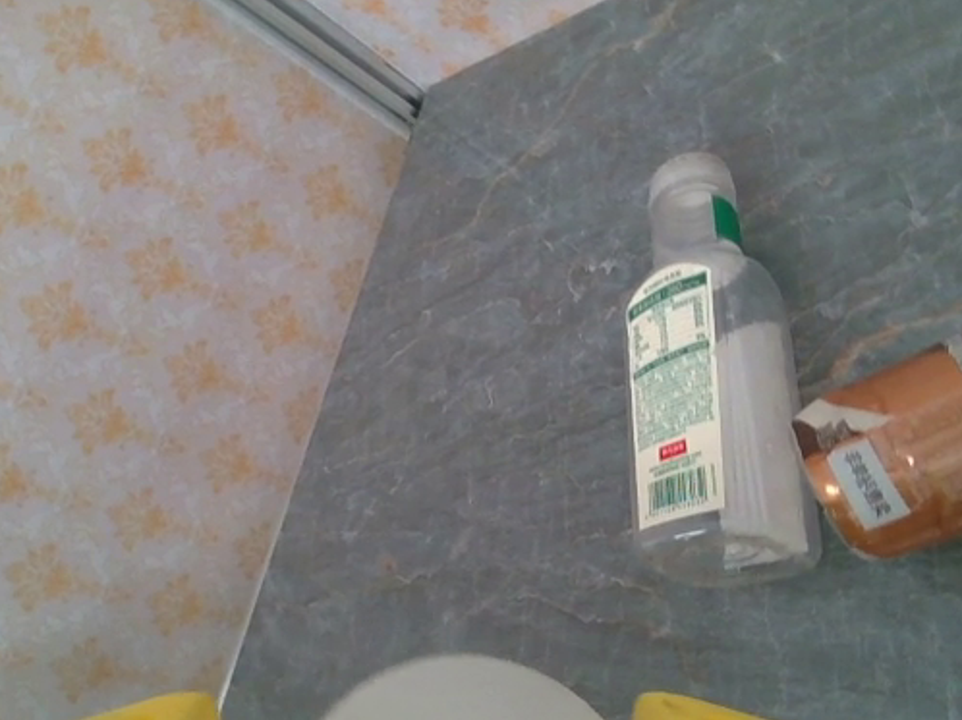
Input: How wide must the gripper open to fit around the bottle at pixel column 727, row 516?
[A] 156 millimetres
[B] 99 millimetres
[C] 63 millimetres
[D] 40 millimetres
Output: C
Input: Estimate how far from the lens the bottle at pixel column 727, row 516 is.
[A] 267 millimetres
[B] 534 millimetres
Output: A
